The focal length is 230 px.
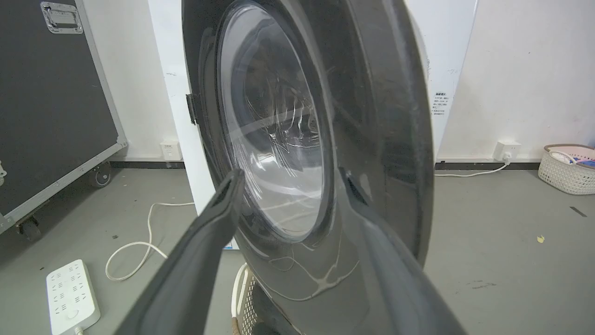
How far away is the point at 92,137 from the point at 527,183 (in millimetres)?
1967

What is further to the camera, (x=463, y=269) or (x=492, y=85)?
(x=492, y=85)

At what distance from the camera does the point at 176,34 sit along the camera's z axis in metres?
0.423

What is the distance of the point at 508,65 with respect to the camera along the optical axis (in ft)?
2.950

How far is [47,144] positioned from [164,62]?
692 millimetres

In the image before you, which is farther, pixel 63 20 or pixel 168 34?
pixel 63 20

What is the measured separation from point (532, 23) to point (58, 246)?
6.373 ft

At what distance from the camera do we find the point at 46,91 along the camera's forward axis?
742 mm

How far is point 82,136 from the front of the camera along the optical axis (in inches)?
35.20

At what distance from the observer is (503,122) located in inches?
39.89

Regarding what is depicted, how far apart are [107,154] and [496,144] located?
1.843m

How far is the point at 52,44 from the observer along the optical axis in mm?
756

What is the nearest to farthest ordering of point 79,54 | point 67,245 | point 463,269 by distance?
point 463,269
point 67,245
point 79,54

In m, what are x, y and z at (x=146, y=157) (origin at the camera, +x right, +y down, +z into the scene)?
(-0.787, -0.023, 1.190)

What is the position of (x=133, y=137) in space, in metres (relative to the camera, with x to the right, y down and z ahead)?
(-0.816, -0.126, 1.133)

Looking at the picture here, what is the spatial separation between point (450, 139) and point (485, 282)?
668mm

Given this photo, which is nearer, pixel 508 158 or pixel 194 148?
pixel 194 148

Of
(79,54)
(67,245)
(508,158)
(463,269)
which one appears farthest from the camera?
(508,158)

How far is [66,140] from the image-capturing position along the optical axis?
828 millimetres

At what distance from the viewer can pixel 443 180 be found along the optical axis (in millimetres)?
1059

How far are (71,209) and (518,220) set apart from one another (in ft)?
5.859

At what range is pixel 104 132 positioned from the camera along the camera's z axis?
1.009m

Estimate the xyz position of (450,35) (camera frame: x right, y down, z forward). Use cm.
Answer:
(28.8, -23.4, 40.5)
